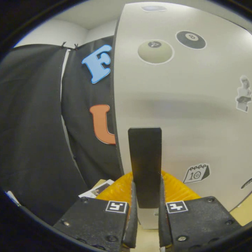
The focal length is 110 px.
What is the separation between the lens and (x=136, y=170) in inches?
4.51

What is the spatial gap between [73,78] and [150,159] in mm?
909

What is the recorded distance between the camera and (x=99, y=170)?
2.555ft

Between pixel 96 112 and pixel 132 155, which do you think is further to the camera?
pixel 96 112

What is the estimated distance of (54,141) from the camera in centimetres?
66.5

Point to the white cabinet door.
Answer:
[199,105]

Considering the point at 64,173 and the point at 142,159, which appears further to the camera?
the point at 64,173

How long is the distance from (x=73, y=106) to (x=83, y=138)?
0.267m

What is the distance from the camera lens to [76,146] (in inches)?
31.72

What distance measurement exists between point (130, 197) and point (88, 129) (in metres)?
0.710

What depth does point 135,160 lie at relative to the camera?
11.4 cm

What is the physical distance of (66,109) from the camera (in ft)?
2.490

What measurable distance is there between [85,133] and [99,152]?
7.03 inches

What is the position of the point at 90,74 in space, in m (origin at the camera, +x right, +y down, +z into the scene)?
(-0.284, -0.438, 0.729)

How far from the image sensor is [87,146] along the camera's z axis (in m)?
0.764

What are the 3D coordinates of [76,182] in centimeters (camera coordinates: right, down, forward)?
(-44.3, 53.2, 76.0)

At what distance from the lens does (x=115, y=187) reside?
104 mm

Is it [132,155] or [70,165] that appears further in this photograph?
[70,165]
